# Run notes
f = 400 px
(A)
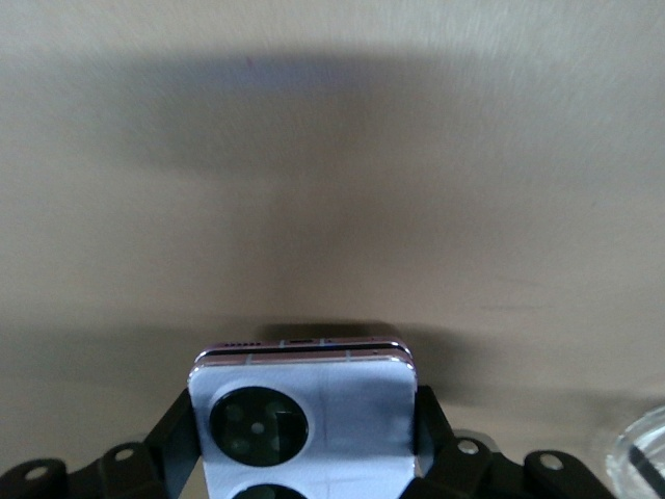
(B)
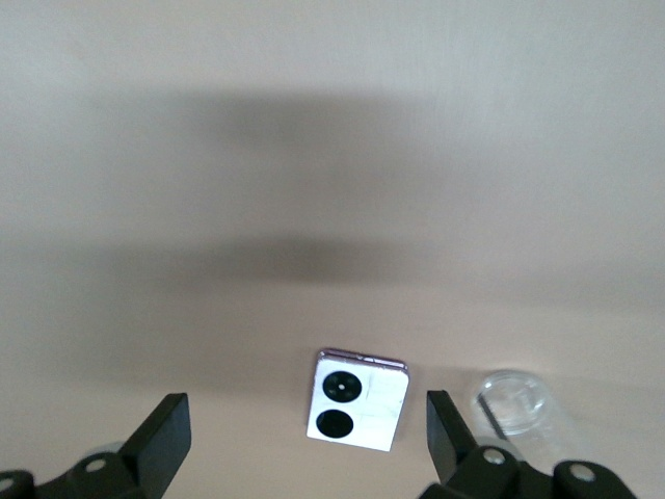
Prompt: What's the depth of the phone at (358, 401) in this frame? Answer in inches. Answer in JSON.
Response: {"result_in": 13.1}

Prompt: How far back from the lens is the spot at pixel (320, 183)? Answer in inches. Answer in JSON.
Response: {"result_in": 11.0}

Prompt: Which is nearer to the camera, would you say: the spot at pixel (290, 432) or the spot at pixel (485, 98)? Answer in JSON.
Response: {"result": "spot at pixel (485, 98)"}

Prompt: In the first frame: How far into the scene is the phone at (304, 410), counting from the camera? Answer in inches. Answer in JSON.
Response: {"result_in": 5.0}

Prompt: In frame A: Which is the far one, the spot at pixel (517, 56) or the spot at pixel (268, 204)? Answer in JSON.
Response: {"result": "spot at pixel (268, 204)"}

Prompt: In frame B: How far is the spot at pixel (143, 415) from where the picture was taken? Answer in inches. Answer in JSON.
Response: {"result_in": 14.7}

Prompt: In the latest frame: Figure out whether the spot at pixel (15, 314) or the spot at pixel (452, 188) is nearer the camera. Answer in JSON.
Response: {"result": "spot at pixel (452, 188)"}

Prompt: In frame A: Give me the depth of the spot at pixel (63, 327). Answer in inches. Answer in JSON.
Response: {"result_in": 6.3}

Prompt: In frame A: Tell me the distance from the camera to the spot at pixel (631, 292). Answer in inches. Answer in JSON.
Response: {"result_in": 5.2}

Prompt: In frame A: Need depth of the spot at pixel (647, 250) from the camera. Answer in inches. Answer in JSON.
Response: {"result_in": 4.9}

